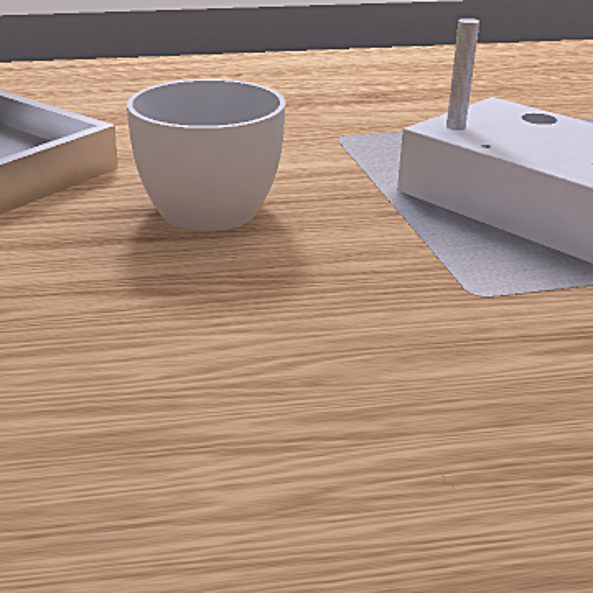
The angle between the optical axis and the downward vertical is 60 degrees.
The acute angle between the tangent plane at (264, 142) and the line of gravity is 3 degrees.
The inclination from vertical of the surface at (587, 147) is 90 degrees.
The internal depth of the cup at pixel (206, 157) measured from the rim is 0.059 meters.
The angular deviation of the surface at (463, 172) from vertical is 0 degrees.
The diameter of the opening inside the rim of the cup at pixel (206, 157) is 0.081 meters.
